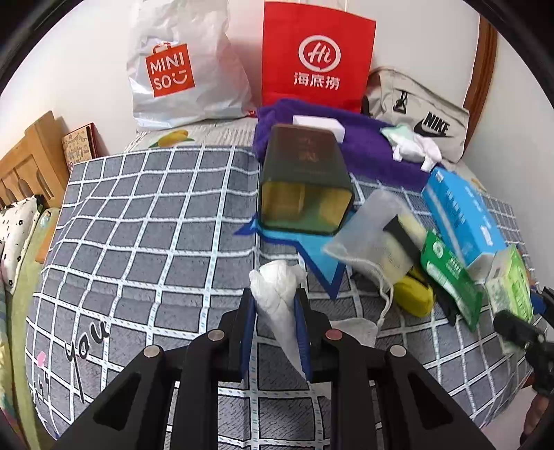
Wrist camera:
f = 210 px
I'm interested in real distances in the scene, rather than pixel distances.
- Say how far the spot at (143,210) is from the spot at (119,327).
- Roughly 137 millimeters.
- Compute the norm of the vector from the spot at (435,304) to the spot at (193,70).
- I get 464 millimeters.
- which is deeper the spot at (143,210) or the spot at (119,327)
- It would be the spot at (143,210).
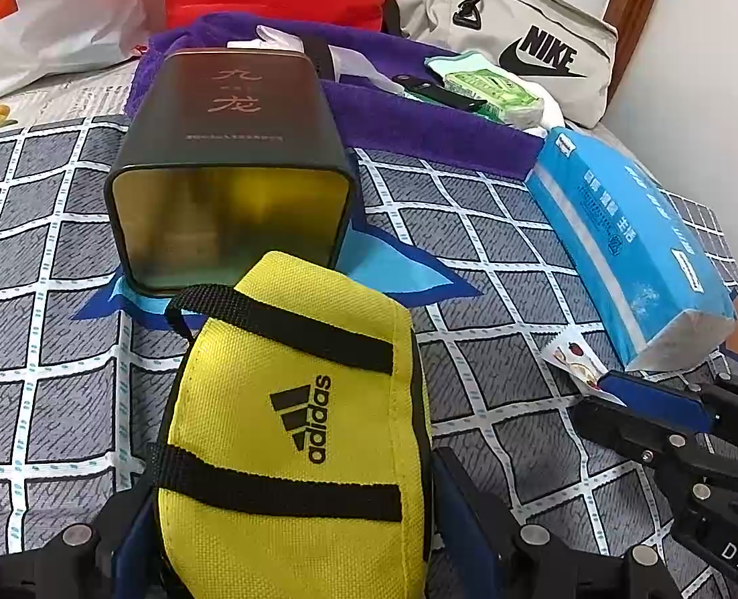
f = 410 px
- Say how far the spot at (245,310) is from the spot at (57,117).
- Roughly 260 millimeters.
- Compute the norm of the vector from the spot at (213,110) to the spot at (546,264).
- I get 189 millimeters.
- which is deeper the spot at (546,264) or the spot at (107,353)
- It would be the spot at (546,264).
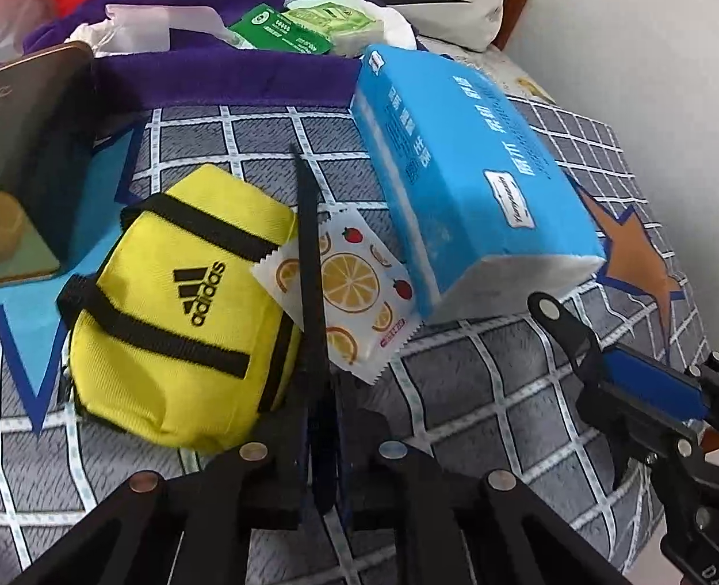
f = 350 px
- Say how far the spot at (503,429) is from the spot at (364,268).
- Roughly 96 millimeters.
- Compute the norm of the vector from the spot at (58,96) to the spot at (401,183).
- I get 168 millimeters.
- which is deeper the spot at (527,256) or the spot at (444,403)
- It would be the spot at (444,403).
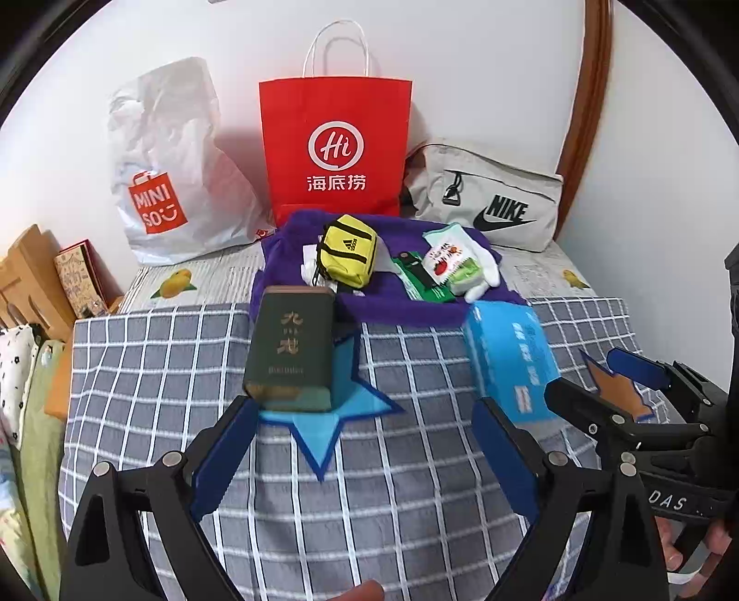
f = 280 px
- Say how far the spot at (416,543) is from the spot at (305,535).
- Roughly 98 millimeters.
- Compute the norm of the vector from the spot at (372,387) to the spot at (245,545).
- I get 206 millimeters.
- which is deeper the spot at (529,191) or the spot at (416,543)
- It would be the spot at (529,191).
